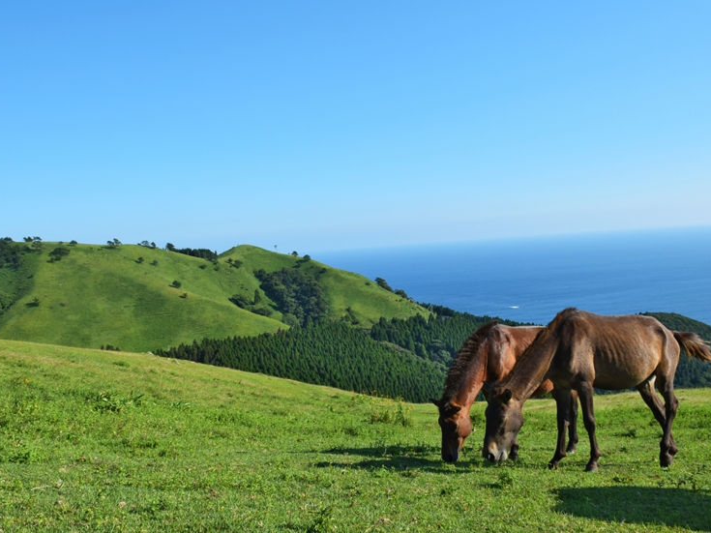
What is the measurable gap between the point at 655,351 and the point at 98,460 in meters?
14.0

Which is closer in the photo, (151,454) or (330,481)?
(330,481)

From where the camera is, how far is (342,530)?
25.6 ft

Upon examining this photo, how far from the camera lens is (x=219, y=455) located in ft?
47.1

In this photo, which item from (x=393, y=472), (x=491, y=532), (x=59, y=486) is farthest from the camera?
(x=393, y=472)

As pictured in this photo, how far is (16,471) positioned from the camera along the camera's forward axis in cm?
1076

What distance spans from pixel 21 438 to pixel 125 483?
6536 mm

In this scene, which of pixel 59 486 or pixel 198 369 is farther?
pixel 198 369

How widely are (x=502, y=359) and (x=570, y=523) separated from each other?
6.14 m

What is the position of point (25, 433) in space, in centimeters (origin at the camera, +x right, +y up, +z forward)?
(-998, -507, 1506)

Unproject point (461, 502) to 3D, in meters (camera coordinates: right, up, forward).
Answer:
(1.90, -4.26, 9.42)

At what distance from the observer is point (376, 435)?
1973 centimetres

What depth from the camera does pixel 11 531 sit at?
287 inches

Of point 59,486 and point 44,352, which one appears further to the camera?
point 44,352

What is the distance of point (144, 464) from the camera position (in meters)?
12.1

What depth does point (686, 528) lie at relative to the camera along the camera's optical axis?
8.47 meters

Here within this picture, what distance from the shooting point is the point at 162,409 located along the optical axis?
2087cm

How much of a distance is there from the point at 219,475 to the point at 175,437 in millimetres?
6322

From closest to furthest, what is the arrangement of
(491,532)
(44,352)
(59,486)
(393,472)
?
(491,532)
(59,486)
(393,472)
(44,352)

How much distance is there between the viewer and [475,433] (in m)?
19.8

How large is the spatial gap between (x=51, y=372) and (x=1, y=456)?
45.2ft

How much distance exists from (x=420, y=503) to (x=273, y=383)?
34.6 meters

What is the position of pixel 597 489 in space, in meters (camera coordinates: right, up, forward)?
(4.78, -4.45, 10.54)
